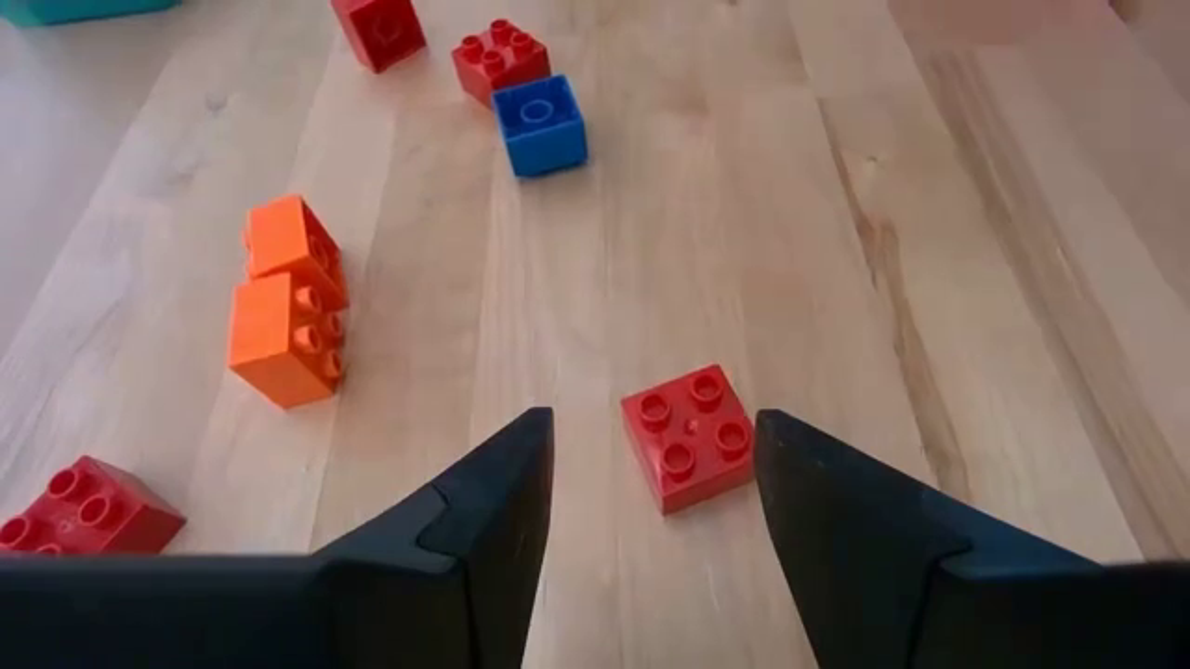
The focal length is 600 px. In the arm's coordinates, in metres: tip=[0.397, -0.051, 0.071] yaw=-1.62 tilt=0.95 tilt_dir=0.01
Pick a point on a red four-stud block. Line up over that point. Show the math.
Red four-stud block: pixel (688, 437)
Spot straight below the gripper: (656, 553)
Gap right in the picture ~ 0.011 m
Gap up in the picture ~ 0.027 m
Picture right, in the arm's axes = (cos(yaw), sin(yaw)) = (cos(-1.62), sin(-1.62)) = (-0.049, -0.999)
Picture up, in the arm's axes = (-sin(yaw), cos(yaw)) = (0.999, -0.049)
Move = gap right * picture right + gap up * picture up = 0.011 * (-0.049, -0.999) + 0.027 * (0.999, -0.049) = (0.026, -0.012) m
New position = tip + move = (0.397, -0.051) + (0.026, -0.012) = (0.423, -0.063) m
Length of the move = sqrt(0.026**2 + (-0.012)**2) = 0.029 m
Lined up before moving (within 0.02 m)? 0.029 >= 0.02, so no
